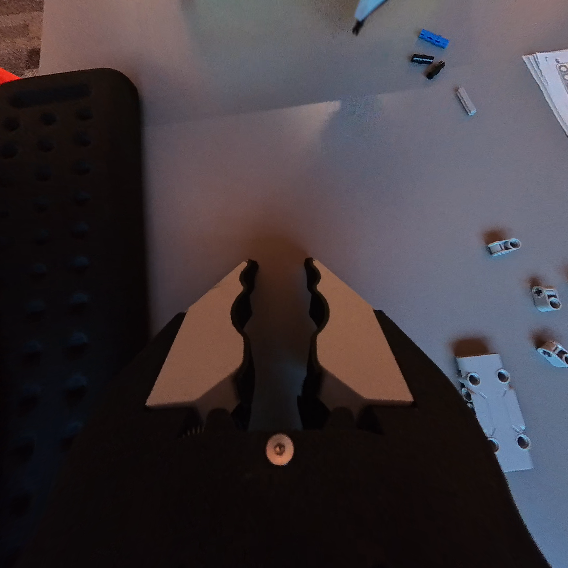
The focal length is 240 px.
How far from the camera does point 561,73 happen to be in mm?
186

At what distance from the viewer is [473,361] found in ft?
0.44

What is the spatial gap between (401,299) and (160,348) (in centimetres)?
13.5

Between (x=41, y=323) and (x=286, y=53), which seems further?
(x=286, y=53)

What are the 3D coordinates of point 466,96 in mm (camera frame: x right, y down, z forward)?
(139, -142, 181)

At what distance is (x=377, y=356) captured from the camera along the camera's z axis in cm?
7.6

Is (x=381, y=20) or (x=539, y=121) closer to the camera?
(x=539, y=121)

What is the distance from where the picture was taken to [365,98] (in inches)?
7.34

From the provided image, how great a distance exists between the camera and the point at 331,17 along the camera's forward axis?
0.21m

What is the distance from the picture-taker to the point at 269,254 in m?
0.16

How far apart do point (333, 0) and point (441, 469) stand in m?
0.33

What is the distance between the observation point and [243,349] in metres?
0.08

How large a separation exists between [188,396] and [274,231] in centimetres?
11.9

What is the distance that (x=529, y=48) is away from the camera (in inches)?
7.72

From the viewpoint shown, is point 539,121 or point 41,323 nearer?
point 41,323

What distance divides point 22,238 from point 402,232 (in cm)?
23.2

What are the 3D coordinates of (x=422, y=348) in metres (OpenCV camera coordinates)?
(0.083, 0.039, 0.143)
